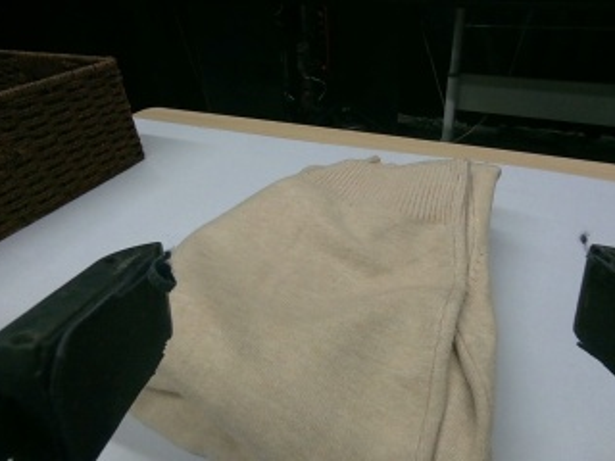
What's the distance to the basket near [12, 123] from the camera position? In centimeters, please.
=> I'd say 39.7 centimeters.
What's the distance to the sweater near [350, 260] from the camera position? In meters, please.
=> Looks like 0.276 meters.
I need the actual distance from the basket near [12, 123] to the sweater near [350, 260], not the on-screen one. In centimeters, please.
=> They're about 34.2 centimeters apart.
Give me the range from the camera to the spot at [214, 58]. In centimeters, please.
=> Estimated at 162.1 centimeters.
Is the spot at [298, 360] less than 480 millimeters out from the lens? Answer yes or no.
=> yes
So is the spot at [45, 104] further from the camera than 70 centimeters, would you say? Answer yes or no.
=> no
